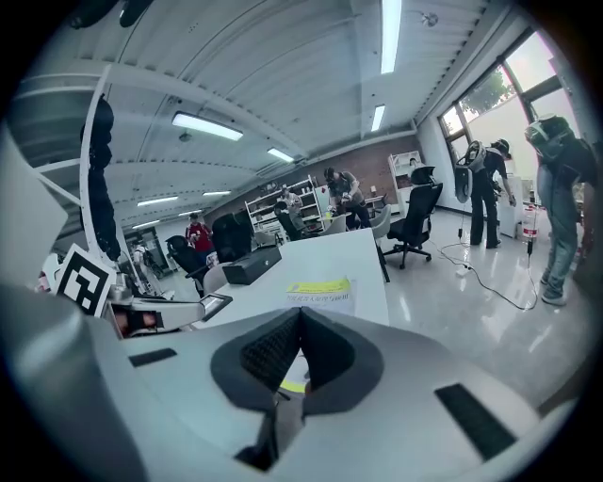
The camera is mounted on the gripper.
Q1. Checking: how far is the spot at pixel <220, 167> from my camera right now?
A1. Around 331.7 cm.

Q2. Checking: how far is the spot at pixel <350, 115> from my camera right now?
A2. Around 260.9 cm.

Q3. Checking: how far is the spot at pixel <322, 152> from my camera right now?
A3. Around 415.7 cm.

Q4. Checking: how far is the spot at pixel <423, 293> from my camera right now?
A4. Around 98.5 cm.

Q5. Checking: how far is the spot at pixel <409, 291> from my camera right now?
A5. Around 108.3 cm.

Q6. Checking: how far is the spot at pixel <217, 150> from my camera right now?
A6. Around 260.8 cm.

